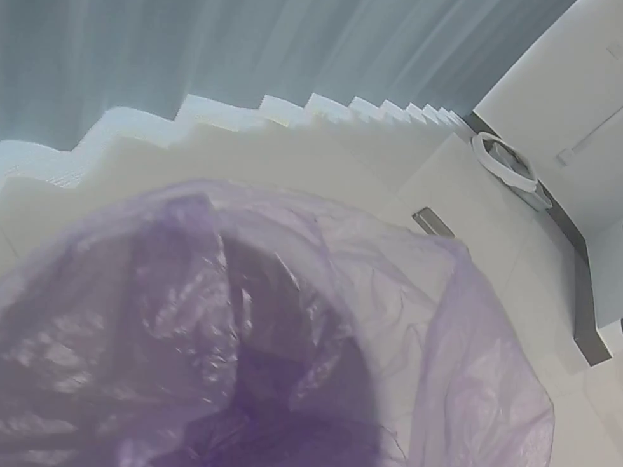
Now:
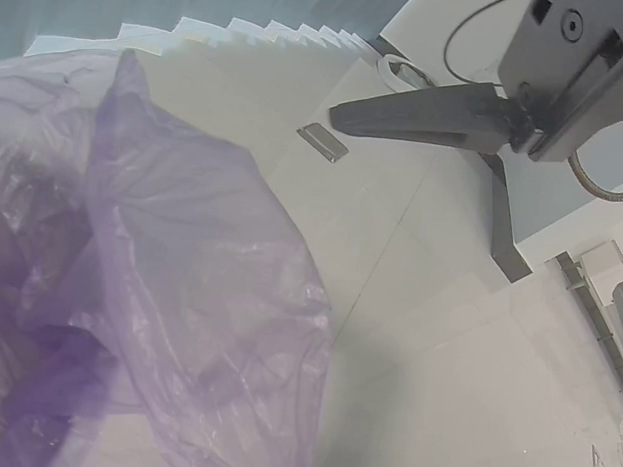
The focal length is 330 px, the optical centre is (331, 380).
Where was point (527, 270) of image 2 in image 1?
[606, 355]
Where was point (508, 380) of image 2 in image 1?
[582, 463]
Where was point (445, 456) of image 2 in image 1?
out of view
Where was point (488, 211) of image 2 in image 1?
[571, 291]
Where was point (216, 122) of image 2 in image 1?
[346, 202]
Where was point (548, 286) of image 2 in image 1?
out of view
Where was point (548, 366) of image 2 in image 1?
[619, 450]
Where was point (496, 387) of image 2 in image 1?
out of view
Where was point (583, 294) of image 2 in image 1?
out of view
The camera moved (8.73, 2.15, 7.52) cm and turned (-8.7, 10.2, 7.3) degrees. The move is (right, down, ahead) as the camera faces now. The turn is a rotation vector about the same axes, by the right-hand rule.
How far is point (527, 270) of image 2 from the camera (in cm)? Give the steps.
Match in image 1: (606, 355)
Lens distortion: too large to triangulate
Estimated depth ≈ 101.9 cm
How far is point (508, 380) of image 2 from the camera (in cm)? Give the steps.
Match in image 1: (582, 463)
Lens distortion: too large to triangulate
Estimated depth ≈ 82.7 cm
